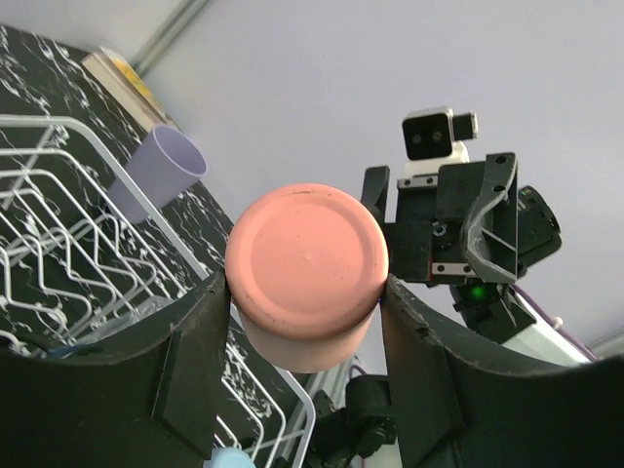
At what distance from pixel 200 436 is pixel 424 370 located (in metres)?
0.07

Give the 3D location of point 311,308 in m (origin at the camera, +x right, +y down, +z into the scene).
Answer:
(-0.001, 0.024, 0.131)

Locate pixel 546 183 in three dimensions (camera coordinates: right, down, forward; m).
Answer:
(0.437, -0.101, 0.707)

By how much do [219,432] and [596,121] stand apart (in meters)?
0.78

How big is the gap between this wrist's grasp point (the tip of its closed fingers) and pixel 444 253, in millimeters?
200

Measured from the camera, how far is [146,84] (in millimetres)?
840

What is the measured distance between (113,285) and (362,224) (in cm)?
40.5

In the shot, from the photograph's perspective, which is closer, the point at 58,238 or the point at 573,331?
the point at 58,238

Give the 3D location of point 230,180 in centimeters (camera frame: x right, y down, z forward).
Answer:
(-18.3, -12.6, 84.3)

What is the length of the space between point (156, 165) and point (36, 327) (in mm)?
222

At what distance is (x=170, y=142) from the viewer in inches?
20.68

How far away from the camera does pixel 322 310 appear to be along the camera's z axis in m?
0.13

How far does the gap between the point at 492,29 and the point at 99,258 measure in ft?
2.40

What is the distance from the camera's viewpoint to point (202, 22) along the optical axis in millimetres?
782

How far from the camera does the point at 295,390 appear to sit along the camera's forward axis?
421mm

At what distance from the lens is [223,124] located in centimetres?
81.9

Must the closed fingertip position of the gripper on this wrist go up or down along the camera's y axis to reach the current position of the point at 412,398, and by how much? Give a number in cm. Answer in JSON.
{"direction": "down", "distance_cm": 2.3}

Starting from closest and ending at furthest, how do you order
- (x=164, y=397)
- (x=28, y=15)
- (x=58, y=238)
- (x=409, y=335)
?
(x=164, y=397), (x=409, y=335), (x=58, y=238), (x=28, y=15)

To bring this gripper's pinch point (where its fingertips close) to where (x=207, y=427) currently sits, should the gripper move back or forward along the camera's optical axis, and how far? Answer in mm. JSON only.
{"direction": "back", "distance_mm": 35}

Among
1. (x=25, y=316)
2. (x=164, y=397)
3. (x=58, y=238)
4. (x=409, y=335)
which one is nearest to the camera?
(x=164, y=397)

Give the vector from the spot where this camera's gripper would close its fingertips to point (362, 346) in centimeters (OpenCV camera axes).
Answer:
(11.2, 22.7, 70.8)

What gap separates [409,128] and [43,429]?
0.34m

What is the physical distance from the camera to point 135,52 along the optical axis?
2.633ft

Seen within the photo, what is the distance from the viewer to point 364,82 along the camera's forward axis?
737 millimetres

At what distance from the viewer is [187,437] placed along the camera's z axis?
95 millimetres

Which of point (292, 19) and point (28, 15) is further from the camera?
point (292, 19)

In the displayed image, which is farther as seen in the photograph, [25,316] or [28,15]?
[28,15]
